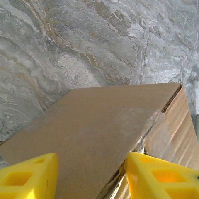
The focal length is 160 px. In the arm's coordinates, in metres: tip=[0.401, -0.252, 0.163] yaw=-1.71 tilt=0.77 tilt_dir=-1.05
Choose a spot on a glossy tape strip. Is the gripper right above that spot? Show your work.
Glossy tape strip: at (132, 124)
Spot straight below the gripper: (50, 140)
Error right in the picture ≈ 0.037 m
Error up in the picture ≈ 0.016 m
Picture right, in the arm's axes = (cos(yaw), sin(yaw)) = (cos(-1.71), sin(-1.71)) = (-0.139, -0.990)
Picture up, in the arm's axes = (-sin(yaw), cos(yaw)) = (0.990, -0.139)
Move = error right × picture right + error up × picture up = 0.037 × (-0.139, -0.990) + 0.016 × (0.990, -0.139) = (0.011, -0.039) m
New position = tip + move = (0.401, -0.252) + (0.011, -0.039) = (0.412, -0.291) m
Length of the move = √(0.011² + (-0.039)²) = 0.041 m
Lined up (within 0.02 m)? 0.041 ≥ 0.02, so no
